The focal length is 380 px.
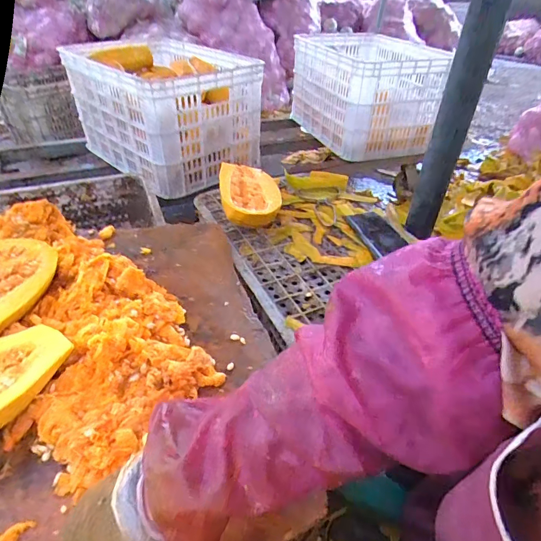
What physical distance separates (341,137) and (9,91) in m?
1.315

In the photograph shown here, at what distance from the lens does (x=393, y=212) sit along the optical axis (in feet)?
2.516

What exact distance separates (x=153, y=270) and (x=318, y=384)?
17.74 inches

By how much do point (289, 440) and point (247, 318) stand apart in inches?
12.21

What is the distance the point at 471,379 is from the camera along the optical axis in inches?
7.09

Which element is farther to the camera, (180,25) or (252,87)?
(180,25)

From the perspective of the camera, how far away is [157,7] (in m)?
2.079

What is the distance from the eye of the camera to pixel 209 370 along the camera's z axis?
17.70 inches

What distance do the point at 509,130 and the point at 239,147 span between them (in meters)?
1.601

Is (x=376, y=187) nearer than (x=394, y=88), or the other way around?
(x=394, y=88)

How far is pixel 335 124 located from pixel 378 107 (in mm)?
132

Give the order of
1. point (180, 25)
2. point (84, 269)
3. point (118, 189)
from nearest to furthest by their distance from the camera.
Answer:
point (84, 269)
point (118, 189)
point (180, 25)

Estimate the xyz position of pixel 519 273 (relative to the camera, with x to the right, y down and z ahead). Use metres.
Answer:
(0.111, 0.001, 0.169)

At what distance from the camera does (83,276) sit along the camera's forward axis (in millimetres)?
505

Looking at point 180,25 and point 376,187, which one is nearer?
point 376,187

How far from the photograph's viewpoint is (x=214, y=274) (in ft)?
1.946

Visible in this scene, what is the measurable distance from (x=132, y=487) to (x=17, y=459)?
197 mm

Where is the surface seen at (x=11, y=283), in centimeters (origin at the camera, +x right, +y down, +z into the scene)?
(-33.0, 1.7, 48.3)

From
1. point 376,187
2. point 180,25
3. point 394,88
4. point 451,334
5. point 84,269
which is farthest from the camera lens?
point 180,25

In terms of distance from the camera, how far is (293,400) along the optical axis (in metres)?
0.231

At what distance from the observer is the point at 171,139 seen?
2.893ft

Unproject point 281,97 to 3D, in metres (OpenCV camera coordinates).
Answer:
(0.056, -0.933, 2.040)

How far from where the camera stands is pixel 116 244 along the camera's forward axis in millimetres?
650
